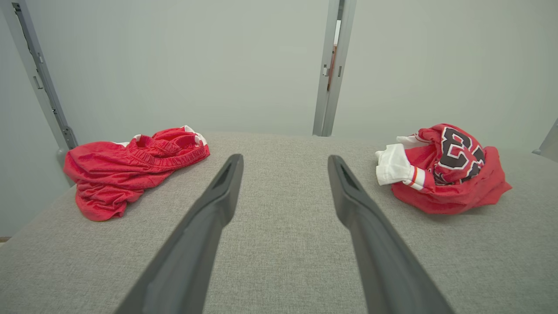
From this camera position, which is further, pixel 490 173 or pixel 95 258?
pixel 490 173

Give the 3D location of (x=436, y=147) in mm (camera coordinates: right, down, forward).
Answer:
(214, -3, 282)

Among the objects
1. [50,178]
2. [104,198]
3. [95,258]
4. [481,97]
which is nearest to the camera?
[95,258]

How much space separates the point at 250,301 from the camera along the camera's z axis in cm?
19.4

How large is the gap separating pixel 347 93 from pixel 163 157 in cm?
65.1

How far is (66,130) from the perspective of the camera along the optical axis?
818 millimetres

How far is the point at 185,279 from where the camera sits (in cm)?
5.7

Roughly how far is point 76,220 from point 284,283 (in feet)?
0.902

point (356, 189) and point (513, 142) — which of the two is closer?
point (356, 189)

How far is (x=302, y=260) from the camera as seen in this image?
0.227 meters

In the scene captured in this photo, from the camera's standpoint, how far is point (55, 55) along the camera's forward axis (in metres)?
0.708

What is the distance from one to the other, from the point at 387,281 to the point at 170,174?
14.06 inches

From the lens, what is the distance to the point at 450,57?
70.4 centimetres

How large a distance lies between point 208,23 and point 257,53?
17.8cm

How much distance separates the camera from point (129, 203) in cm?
28.9

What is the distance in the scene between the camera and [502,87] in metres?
0.744

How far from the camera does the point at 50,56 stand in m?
0.710

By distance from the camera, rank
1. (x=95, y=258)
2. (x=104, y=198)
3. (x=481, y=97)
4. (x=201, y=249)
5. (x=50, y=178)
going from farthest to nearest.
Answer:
(x=481, y=97) > (x=50, y=178) > (x=104, y=198) > (x=95, y=258) > (x=201, y=249)

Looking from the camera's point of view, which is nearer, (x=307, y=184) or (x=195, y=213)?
(x=195, y=213)

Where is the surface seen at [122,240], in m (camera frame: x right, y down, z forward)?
(-0.179, 0.105, 0.238)

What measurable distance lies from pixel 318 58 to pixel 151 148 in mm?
597

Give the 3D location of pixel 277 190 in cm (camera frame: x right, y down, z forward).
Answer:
(-0.1, 6.1, 31.6)

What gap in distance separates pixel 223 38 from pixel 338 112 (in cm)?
48.0
